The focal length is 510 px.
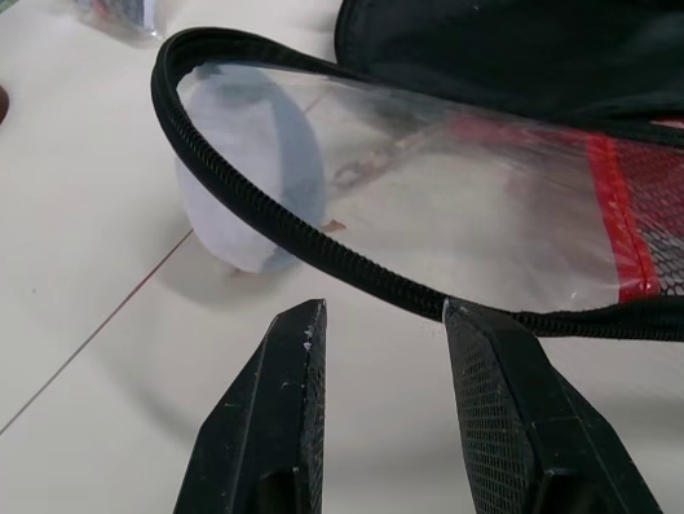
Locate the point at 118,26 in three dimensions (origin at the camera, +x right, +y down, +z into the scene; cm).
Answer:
(-17.6, -18.1, 40.0)

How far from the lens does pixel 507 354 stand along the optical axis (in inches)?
2.82

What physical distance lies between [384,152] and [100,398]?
0.585 feet

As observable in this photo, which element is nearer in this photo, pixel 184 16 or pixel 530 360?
pixel 530 360

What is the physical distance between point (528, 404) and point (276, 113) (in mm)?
158

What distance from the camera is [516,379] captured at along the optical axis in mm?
67

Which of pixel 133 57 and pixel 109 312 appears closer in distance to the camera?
pixel 109 312

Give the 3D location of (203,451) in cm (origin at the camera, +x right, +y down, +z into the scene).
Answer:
(-1.7, 2.4, 6.2)

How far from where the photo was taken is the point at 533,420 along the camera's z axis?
62 mm

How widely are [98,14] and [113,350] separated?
1.030 feet

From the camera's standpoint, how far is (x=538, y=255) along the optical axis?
0.689 ft

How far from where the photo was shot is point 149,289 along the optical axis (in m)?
0.248

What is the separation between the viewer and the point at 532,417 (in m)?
0.062

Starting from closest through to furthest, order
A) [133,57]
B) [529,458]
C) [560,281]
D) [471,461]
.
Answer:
[529,458] → [471,461] → [560,281] → [133,57]

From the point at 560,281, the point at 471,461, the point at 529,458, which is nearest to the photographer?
the point at 529,458

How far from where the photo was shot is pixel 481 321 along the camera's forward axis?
0.081 m

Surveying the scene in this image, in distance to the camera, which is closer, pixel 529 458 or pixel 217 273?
pixel 529 458

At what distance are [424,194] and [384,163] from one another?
0.098 ft

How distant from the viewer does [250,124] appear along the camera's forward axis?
18.5cm

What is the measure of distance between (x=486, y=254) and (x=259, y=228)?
0.396 feet

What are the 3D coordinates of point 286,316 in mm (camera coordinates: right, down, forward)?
(-10, 11, 89)

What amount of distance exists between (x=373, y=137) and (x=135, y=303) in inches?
5.77

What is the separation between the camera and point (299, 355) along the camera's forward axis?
0.241ft
